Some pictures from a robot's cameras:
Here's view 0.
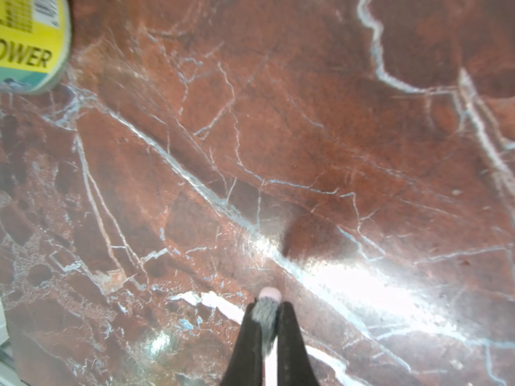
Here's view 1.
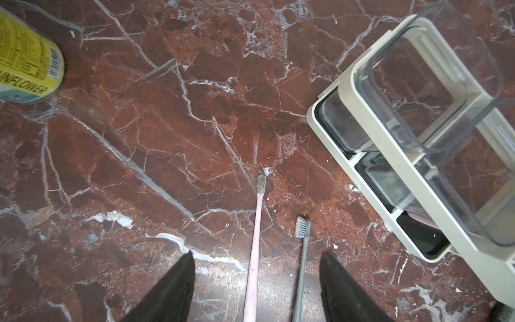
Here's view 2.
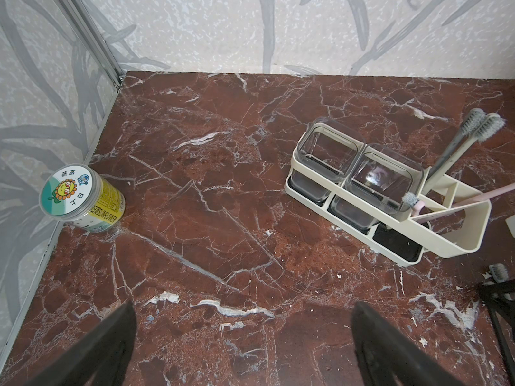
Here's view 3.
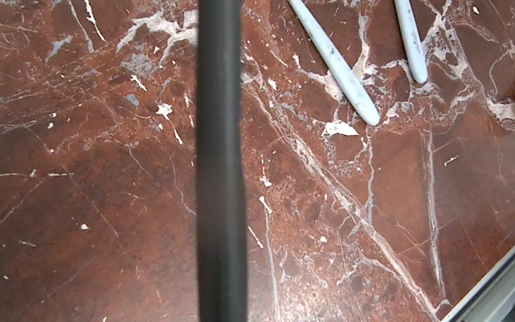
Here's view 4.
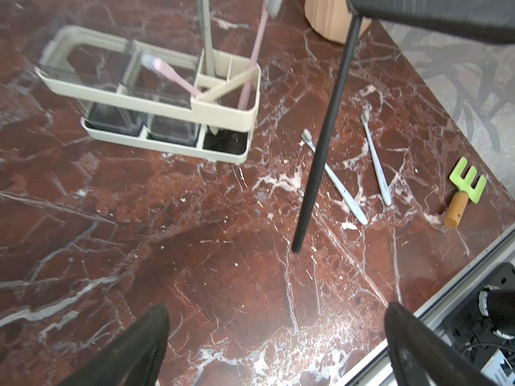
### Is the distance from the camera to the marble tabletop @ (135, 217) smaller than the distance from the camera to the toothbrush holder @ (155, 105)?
no

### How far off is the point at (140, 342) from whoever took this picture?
Estimated at 8.1 cm.

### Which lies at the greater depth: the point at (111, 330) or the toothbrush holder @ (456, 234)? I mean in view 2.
The farther one is the toothbrush holder @ (456, 234).

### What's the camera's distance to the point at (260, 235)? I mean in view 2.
36.7 cm, roughly.

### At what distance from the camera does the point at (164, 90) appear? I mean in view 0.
11.3 cm, roughly.

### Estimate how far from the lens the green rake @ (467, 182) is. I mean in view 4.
It's about 41.4 cm away.

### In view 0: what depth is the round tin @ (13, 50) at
10.8 cm from the camera.

